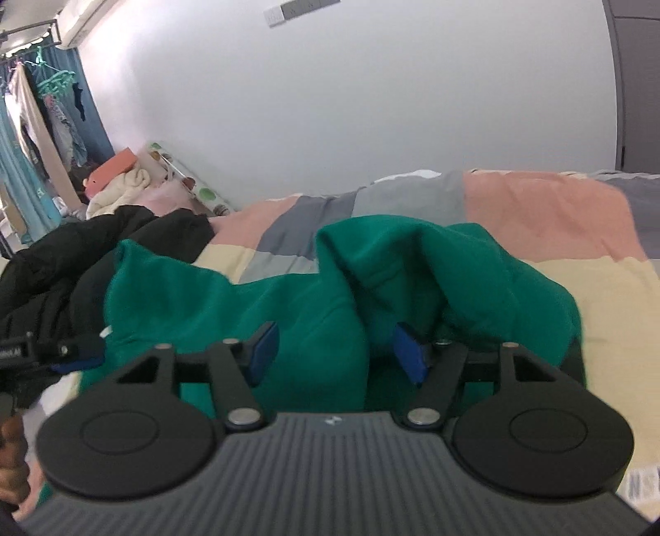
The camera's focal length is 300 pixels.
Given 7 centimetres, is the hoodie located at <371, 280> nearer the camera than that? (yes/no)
No.
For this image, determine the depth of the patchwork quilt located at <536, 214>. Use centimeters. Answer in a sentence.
The patchwork quilt located at <536, 214> lies at roughly 30 centimetres from the camera.
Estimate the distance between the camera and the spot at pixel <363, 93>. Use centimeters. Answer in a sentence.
Seen from the camera, the spot at pixel <363, 93> lies at a depth of 124 centimetres.
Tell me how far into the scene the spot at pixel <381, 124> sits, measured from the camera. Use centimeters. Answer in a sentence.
Seen from the camera, the spot at pixel <381, 124> lies at a depth of 132 centimetres.
